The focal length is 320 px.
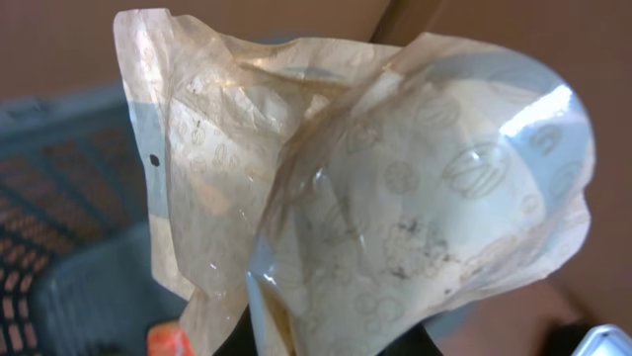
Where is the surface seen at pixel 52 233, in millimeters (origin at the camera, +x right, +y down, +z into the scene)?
(-301, 62, 361)

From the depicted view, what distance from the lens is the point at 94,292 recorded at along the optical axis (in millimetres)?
406

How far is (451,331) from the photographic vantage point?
1.735 feet

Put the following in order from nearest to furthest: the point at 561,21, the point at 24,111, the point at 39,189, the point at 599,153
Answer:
the point at 24,111 < the point at 39,189 < the point at 561,21 < the point at 599,153

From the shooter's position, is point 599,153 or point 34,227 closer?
point 34,227

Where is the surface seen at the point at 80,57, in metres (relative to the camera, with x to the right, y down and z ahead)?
(-0.347, -0.177, 0.464)

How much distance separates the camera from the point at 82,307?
39.6 cm

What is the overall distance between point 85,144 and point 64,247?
19.6 cm

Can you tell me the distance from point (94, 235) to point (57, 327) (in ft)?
0.367

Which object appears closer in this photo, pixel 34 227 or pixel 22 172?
pixel 22 172

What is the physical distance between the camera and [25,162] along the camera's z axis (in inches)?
10.28

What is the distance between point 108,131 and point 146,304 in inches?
9.83

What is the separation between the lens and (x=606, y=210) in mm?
503

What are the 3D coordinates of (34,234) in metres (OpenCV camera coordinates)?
(-0.307, 0.061, 0.344)

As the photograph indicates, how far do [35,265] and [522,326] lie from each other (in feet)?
2.432

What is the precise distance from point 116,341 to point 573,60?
2.370ft

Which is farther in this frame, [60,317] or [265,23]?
[265,23]

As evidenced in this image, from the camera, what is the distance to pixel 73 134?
0.264m

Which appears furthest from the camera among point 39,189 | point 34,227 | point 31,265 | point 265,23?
point 265,23

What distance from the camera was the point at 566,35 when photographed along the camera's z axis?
17.79 inches

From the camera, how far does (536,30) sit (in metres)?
0.479

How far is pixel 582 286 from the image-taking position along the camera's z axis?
23.17 inches

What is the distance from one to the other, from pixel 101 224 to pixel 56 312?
0.116 meters
